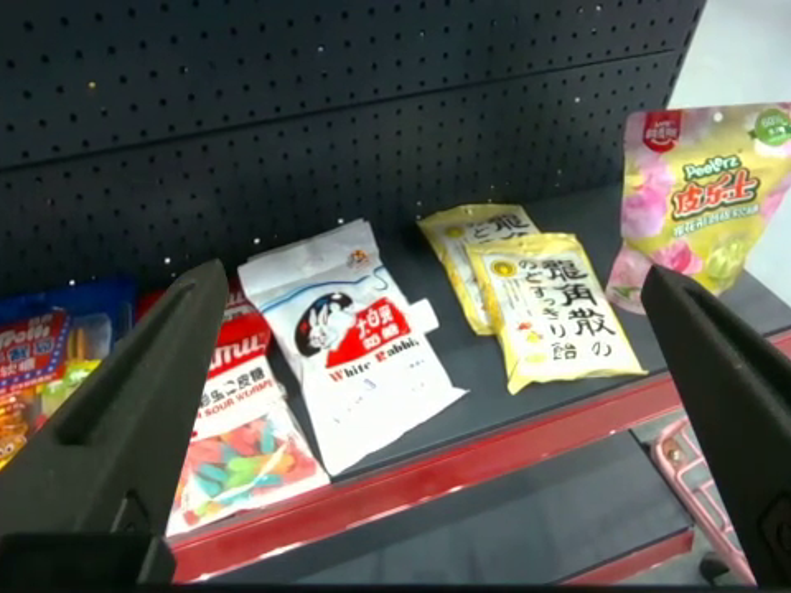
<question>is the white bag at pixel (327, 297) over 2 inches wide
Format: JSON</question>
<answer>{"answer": true}</answer>
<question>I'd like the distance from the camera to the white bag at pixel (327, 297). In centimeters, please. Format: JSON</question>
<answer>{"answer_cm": 50.2}</answer>
